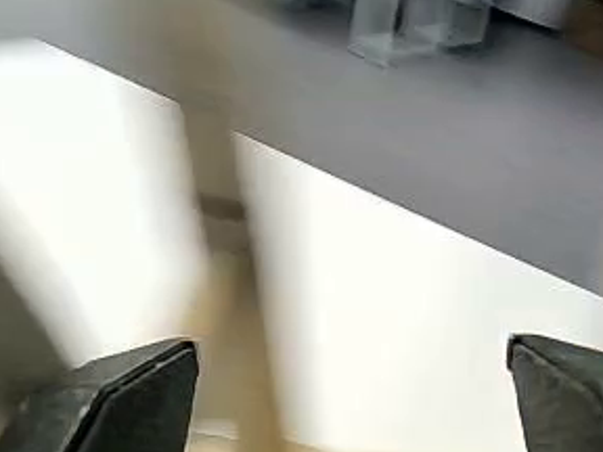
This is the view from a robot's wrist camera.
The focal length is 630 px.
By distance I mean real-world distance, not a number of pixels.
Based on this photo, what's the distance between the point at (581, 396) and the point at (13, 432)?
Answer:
Measured in 3D, the distance from the point at (581, 396) to the point at (13, 432) is 6.1 cm.
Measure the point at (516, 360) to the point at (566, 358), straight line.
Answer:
The point at (566, 358) lies at a distance from the point at (516, 360) of about 1.7 cm.
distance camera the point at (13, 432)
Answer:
Looking through the camera, the point at (13, 432) is about 6.6 cm away.
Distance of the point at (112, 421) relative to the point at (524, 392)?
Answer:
Straight-line distance, the point at (524, 392) to the point at (112, 421): 5.9 cm.
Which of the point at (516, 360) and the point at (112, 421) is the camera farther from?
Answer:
When the point at (516, 360) and the point at (112, 421) are compared by camera distance, the farther is the point at (516, 360).
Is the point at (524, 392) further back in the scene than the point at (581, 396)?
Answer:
yes
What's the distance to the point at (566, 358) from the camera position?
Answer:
The depth of the point at (566, 358) is 7.8 cm.
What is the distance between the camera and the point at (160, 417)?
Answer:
The point at (160, 417) lies at roughly 7.9 cm from the camera.
